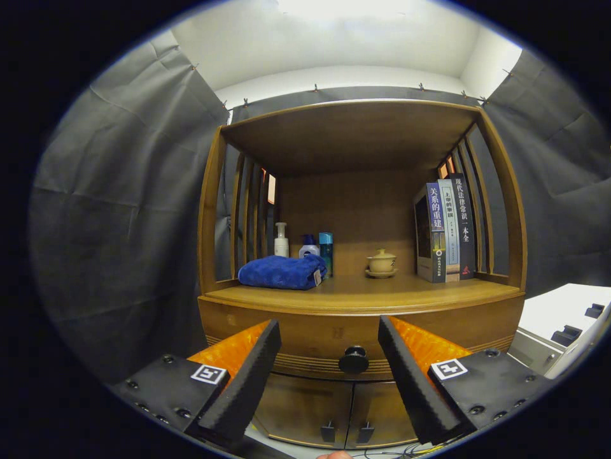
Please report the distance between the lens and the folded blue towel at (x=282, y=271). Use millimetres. 409 millimetres
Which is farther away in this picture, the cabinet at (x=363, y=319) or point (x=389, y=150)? point (x=389, y=150)
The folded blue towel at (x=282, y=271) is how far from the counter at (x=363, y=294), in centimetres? 16.8 centimetres
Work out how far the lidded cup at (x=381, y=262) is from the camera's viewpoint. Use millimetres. 492 millimetres
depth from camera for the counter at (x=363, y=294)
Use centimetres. 32.6 centimetres
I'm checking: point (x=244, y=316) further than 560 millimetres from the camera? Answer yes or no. no
